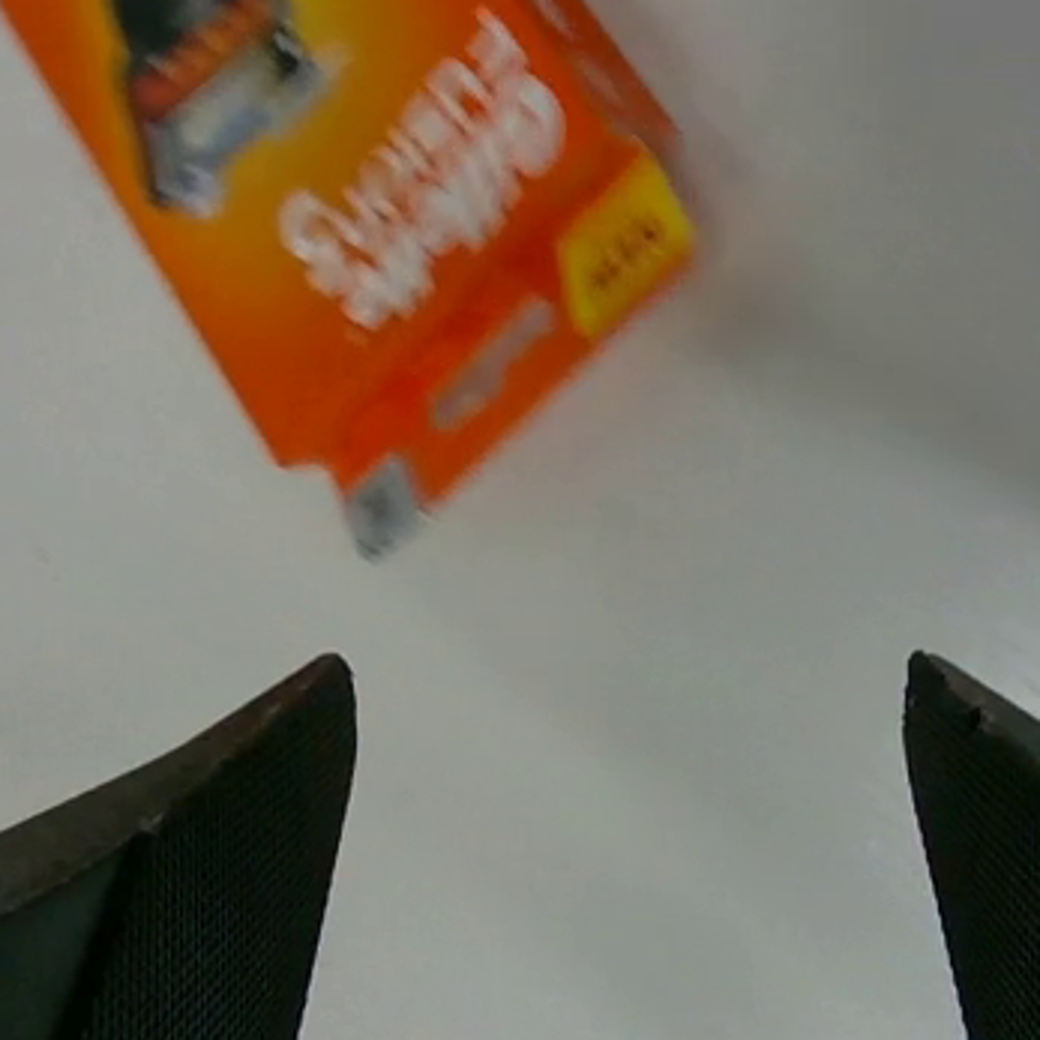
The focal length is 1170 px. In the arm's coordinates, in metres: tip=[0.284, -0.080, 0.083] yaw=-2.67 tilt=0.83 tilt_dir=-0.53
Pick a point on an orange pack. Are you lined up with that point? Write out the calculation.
Orange pack: pixel (361, 121)
Where the gripper would land, going straight down: (821, 575)
Error right in the image ≈ -0.075 m
Error up in the image ≈ 0.079 m
Image right, in the arm's axes = (cos(yaw), sin(yaw)) = (cos(-2.67), sin(-2.67)) = (-0.891, -0.454)
Image up, in the arm's axes = (-sin(yaw), cos(yaw)) = (0.454, -0.891)
Move = error right × image right + error up × image up = -0.075 × (-0.891, -0.454) + 0.079 × (0.454, -0.891) = (0.103, -0.036) m
Target = tip + move = (0.284, -0.080) + (0.103, -0.036) = (0.387, -0.116) m
Length of the move = √(0.103² + (-0.036)²) = 0.109 m
Lined up (within 0.02 m)? 0.109 ≥ 0.02, so no
